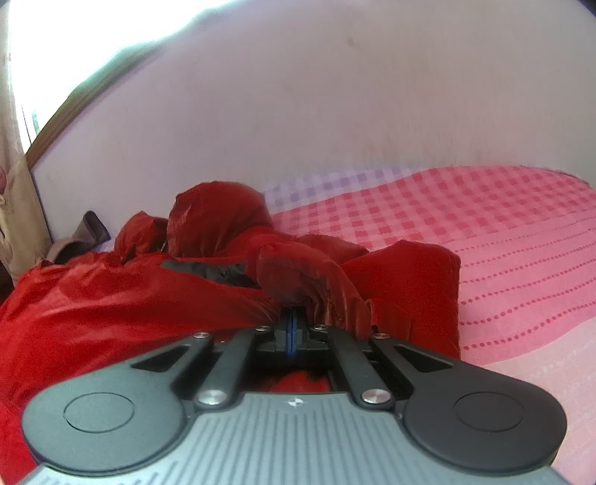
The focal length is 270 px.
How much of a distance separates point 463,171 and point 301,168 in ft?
0.794

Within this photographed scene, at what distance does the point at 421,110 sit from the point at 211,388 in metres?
0.423

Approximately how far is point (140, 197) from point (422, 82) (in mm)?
564

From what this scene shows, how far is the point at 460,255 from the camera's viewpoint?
8.04 inches

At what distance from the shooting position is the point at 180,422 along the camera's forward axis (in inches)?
1.88

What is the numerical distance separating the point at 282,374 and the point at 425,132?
395 millimetres

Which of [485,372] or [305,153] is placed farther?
[305,153]

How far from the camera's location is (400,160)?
1.252ft

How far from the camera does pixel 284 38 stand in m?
0.324

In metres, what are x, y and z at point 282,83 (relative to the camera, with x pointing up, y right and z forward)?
(0.253, -0.021, 0.359)

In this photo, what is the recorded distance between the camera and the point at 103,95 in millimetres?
418

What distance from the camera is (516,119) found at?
31.3cm

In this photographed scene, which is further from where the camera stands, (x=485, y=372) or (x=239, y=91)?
(x=239, y=91)

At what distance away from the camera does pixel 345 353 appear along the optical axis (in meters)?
0.080

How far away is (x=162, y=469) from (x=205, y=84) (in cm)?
48.4

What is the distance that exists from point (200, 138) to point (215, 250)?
28.9 centimetres

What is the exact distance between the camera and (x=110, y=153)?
1.586 feet

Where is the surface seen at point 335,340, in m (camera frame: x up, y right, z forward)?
(-0.028, 0.013, 0.090)

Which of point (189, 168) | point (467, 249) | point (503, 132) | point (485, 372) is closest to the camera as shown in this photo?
point (485, 372)

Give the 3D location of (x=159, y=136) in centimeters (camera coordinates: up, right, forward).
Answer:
(21.8, -25.2, 44.3)

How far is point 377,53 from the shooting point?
12.37 inches

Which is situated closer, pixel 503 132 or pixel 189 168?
pixel 503 132

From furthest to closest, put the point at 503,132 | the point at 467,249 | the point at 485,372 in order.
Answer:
the point at 503,132, the point at 467,249, the point at 485,372
